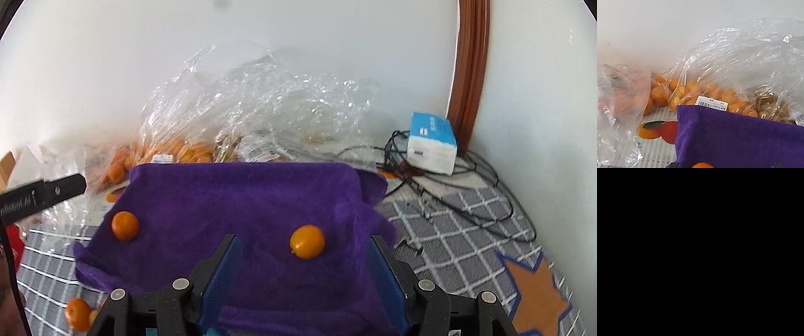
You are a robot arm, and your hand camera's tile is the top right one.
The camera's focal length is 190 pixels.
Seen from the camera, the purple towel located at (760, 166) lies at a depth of 0.25 meters.
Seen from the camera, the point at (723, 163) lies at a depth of 0.25 meters.
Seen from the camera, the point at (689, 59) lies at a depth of 0.36 meters.
